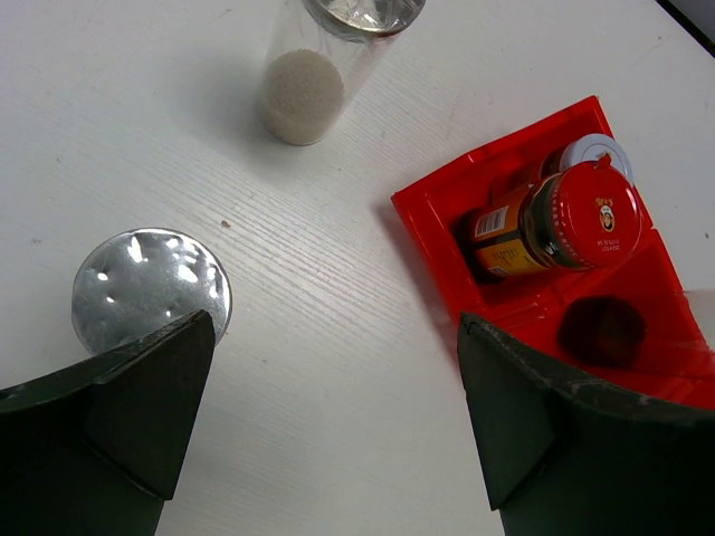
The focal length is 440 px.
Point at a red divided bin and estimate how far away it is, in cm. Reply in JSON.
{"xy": [674, 369], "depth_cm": 35.7}
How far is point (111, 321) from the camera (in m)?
0.16
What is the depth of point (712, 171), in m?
0.51
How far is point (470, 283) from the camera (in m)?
0.33
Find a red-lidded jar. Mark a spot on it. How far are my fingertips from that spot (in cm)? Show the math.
Where the fingertips would meet: at (333, 321), depth ≈ 14.9 cm
Red-lidded jar: at (574, 222), depth ≈ 25.0 cm
Forward = object depth - fingertip depth = 25.0 - 14.9 = 10.1 cm
Right of the fingertips ≈ 13.5 cm
Down from the fingertips ≈ -4.5 cm
Straight-line distance = √(forward² + right² + down²) = √(10.1² + 13.5² + (-4.5)²) = 17.5 cm
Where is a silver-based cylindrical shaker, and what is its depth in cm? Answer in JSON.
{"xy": [329, 44], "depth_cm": 21.6}
